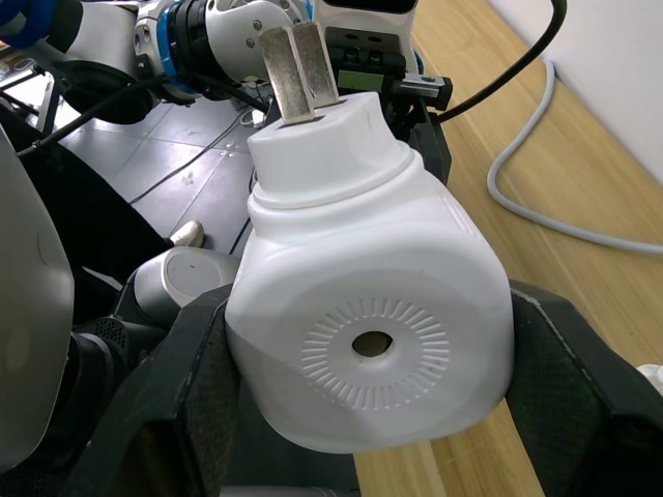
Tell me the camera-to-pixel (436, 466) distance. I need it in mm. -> 269
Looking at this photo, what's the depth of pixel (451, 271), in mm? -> 72
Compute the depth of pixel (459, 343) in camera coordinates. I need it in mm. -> 79
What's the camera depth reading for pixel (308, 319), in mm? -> 76
